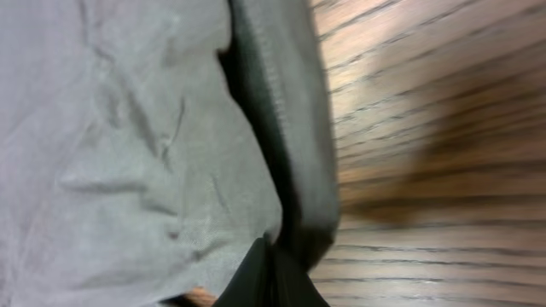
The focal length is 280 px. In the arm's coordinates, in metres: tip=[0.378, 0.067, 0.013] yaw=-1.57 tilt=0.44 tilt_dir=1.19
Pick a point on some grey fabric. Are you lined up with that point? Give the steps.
Grey fabric: pixel (141, 203)
Going straight down, the gripper lands at: (292, 223)
Offset right in the picture ≈ -0.090 m
Offset up in the picture ≈ -0.011 m (measured parallel to the ground, though from here the point appears above the landing spot)
Picture right, in the arm's axes = (cos(yaw), sin(yaw)) = (cos(-1.57), sin(-1.57)) = (0.001, -1.000)
Picture up, in the arm's axes = (-sin(yaw), cos(yaw)) = (1.000, 0.001)
Move = offset right × picture right + offset up × picture up = -0.090 × (0.001, -1.000) + (-0.011) × (1.000, 0.001) = (-0.011, 0.090) m
Goal = tip + move = (0.378, 0.067) + (-0.011, 0.090) = (0.367, 0.157) m
Length of the move = √((-0.011)² + 0.090²) = 0.091 m
Lined up (within 0.02 m)? 0.091 ≥ 0.02, so no
